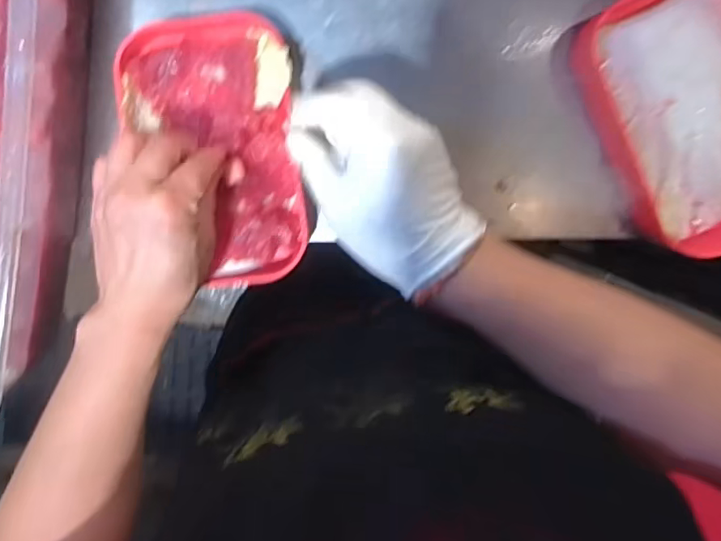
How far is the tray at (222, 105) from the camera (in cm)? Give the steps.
Endpoints: (194, 15), (229, 286)
Actual span: about 19.7 cm
Span in pixels = sqrt((229 - 194)^2 + (286 - 15)^2) = 273 px
Focal length: about 570 px
Depth = focal length * actual span / span in pixels = 570 * 19.7 / 273 = 41.1 cm
